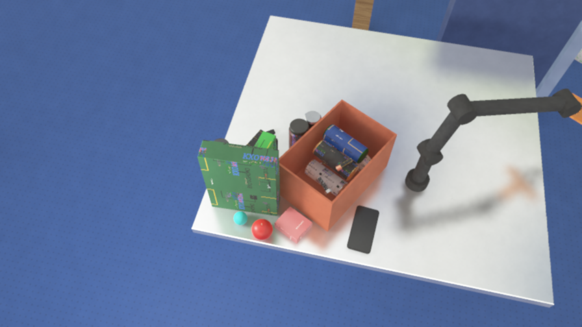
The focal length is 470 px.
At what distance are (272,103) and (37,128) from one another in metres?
1.673

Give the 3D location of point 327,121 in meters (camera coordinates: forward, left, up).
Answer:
(1.398, -0.110, 0.128)

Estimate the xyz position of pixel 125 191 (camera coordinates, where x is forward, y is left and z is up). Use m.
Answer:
(2.387, 0.847, -0.145)

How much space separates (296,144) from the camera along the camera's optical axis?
51.64 inches

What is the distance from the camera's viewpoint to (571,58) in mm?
2290

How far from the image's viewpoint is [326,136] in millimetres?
1355

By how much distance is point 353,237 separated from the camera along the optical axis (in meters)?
1.333

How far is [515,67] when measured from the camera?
1713mm

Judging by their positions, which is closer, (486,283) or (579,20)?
(486,283)

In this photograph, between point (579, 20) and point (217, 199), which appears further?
point (579, 20)

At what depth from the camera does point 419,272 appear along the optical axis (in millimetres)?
1286

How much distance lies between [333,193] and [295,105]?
0.381m

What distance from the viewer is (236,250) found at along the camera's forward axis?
2.218 m

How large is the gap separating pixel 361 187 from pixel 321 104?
38.6 cm

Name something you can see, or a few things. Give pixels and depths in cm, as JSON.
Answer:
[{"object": "box", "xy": [241, 176], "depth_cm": 121.5}, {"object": "can", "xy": [334, 159], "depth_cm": 133.6}, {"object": "phone", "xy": [363, 230], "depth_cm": 134.5}]

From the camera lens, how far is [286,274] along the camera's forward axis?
84.86 inches

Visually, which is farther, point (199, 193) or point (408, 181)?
point (199, 193)

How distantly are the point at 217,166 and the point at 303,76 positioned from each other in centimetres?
63.3
